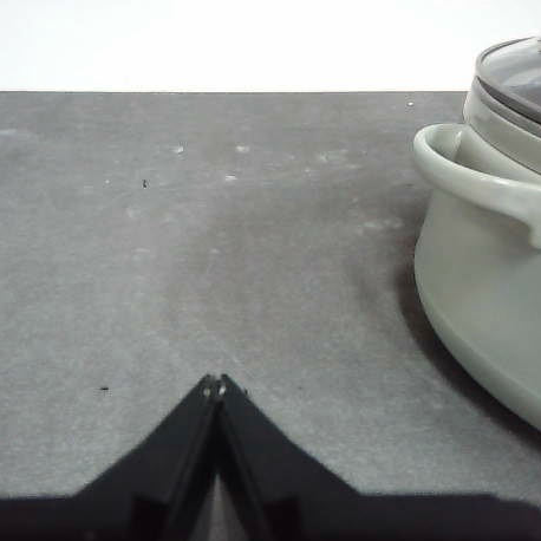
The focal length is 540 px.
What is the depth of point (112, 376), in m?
0.282
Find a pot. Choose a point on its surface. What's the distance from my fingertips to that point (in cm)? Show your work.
Where the fingertips would meet: at (215, 392), depth ≈ 13.3 cm
Pot: at (507, 236), depth ≈ 21.8 cm
Ahead = object depth − fingertip depth = 21.8 − 13.3 = 8.5 cm
Right of the fingertips ≈ 11.8 cm
Down from the fingertips ≈ -4.6 cm
Distance = √(ahead² + right² + down²) = √(8.5² + 11.8² + (-4.6)²) = 15.3 cm
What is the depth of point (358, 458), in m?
0.243
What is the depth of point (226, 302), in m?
0.336
